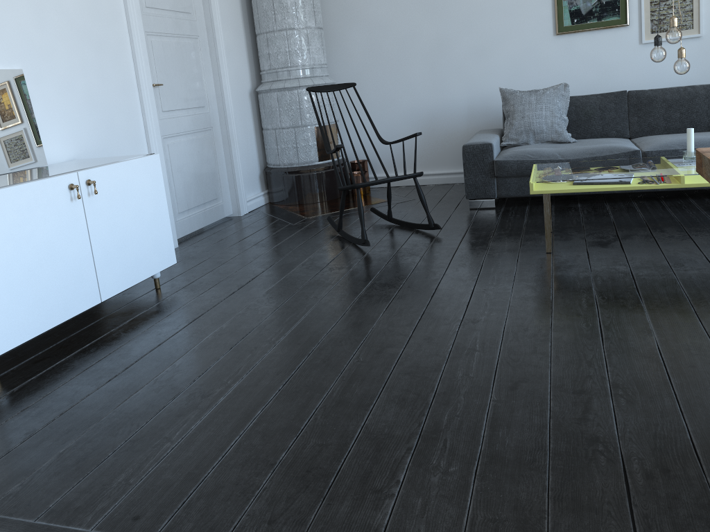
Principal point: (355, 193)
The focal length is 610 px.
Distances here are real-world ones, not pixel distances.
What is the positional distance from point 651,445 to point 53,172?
5.59 meters

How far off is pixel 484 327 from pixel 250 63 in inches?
150

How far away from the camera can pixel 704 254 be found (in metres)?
2.95

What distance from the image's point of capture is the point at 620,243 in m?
3.33

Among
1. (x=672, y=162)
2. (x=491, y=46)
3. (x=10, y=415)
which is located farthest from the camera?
(x=672, y=162)

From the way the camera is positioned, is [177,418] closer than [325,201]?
Yes

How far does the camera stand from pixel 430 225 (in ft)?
12.7

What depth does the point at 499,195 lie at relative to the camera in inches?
172

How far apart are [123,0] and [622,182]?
316 cm

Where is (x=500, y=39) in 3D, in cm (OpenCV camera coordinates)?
(125, -133, 525)

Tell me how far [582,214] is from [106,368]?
297cm

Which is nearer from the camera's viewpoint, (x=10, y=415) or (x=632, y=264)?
(x=10, y=415)

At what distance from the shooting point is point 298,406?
1928 mm

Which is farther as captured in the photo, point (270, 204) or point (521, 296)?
point (270, 204)

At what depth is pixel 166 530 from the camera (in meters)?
1.43

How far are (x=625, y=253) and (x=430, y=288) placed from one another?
105cm

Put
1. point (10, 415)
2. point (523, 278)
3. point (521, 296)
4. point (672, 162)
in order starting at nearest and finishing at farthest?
point (10, 415) < point (521, 296) < point (523, 278) < point (672, 162)

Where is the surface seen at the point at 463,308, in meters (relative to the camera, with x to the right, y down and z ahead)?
(0.46, 0.49, 2.59)

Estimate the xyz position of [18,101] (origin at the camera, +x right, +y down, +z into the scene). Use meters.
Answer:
(-1.70, -0.46, 3.08)

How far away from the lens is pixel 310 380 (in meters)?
2.10

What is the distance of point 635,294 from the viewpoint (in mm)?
2550

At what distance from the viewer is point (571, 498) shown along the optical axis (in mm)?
1395

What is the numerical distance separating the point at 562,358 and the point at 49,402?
178cm
